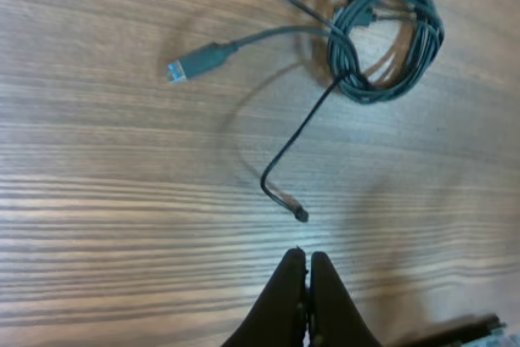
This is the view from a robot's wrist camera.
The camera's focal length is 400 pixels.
**lateral offset of the small plug near 207,56 from the gripper fingers?**
The sideways correction needed to align the end effector with the small plug near 207,56 is 6.2 centimetres to the left.

**how far is the small plug near 207,56 in front of gripper along the direction its pointing**
Counting only the direction the gripper points, the small plug near 207,56 is ahead of the jaw tips by 16.0 centimetres.

